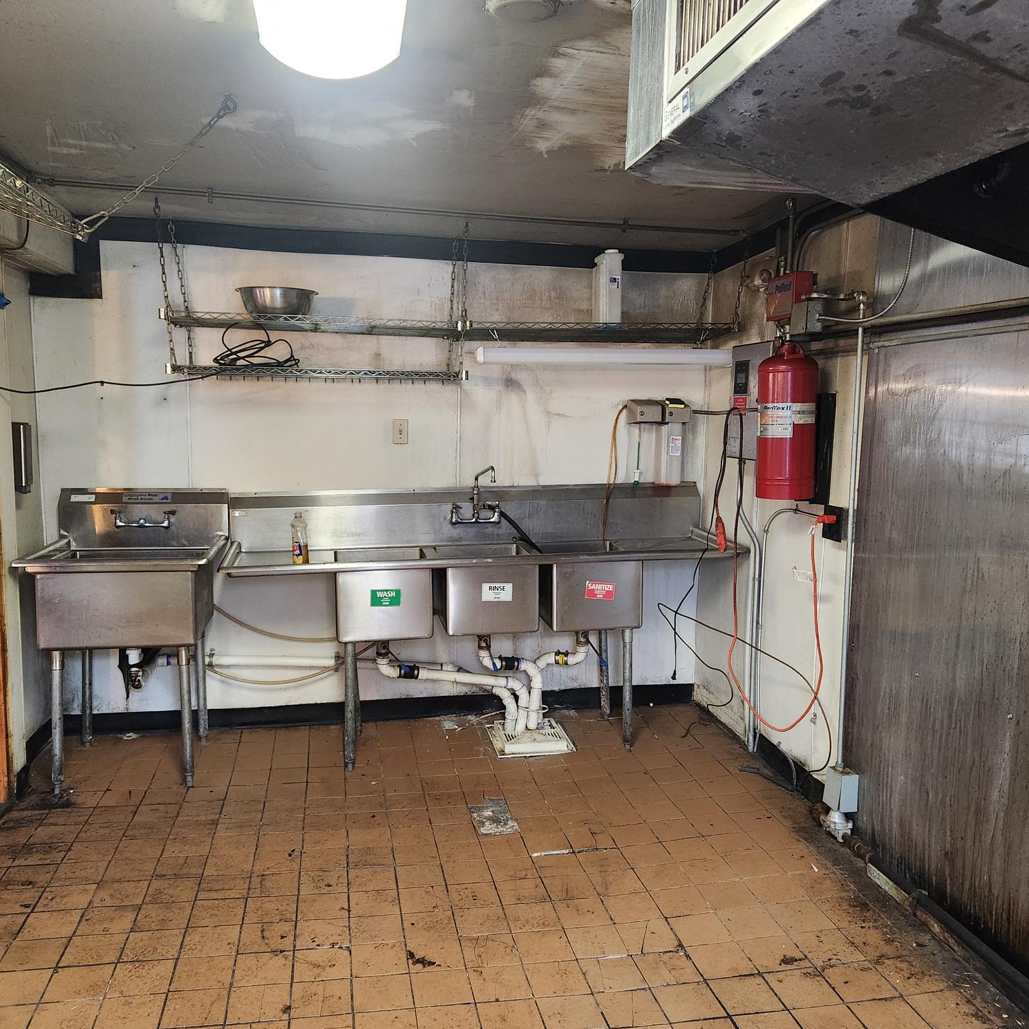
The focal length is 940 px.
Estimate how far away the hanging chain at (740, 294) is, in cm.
425.5
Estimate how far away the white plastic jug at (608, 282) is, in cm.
444.9
